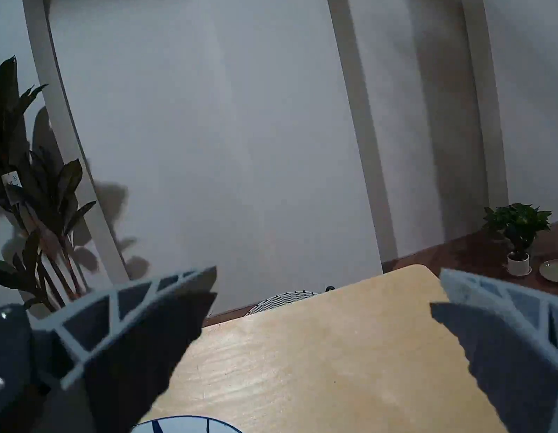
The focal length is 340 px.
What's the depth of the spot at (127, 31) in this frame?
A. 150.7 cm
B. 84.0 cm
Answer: A.
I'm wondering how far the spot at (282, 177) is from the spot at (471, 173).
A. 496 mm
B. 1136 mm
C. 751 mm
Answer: B.
